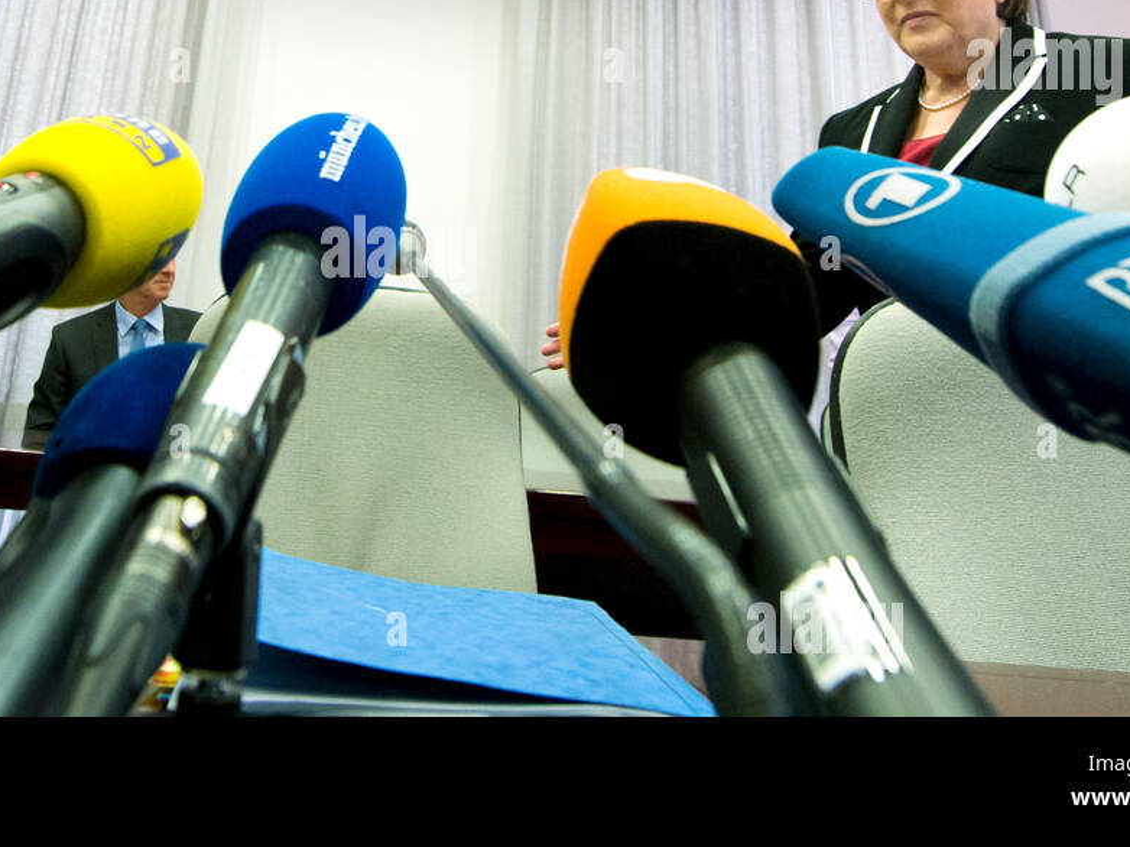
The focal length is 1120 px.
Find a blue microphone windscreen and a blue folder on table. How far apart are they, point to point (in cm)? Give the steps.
Blue microphone windscreen: pixel (1061, 302), depth ~ 28.6 cm
Blue folder on table: pixel (453, 641), depth ~ 61.5 cm
Gap across the image ~ 22.8 cm
Depth gap = 61.5 - 28.6 = 32.9 cm
Total distance = sqrt(gap across the image**2 + depth gap**2) = sqrt(22.8**2 + 32.9**2) = 40.0 cm
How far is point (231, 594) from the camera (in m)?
0.357
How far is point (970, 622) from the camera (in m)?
0.843
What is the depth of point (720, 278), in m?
0.346
